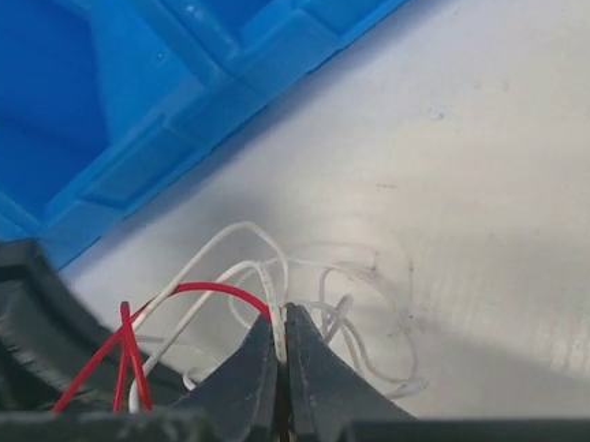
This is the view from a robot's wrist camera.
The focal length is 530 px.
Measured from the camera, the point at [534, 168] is 201 millimetres away.
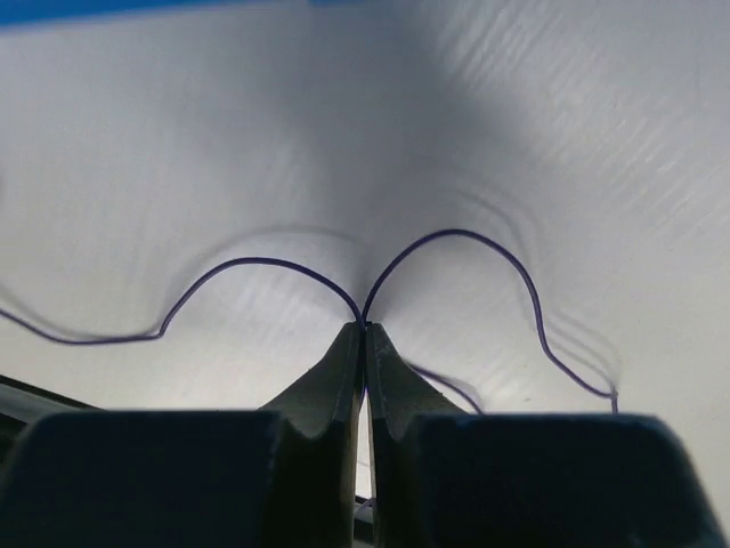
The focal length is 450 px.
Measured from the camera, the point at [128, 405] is 190 millimetres away.
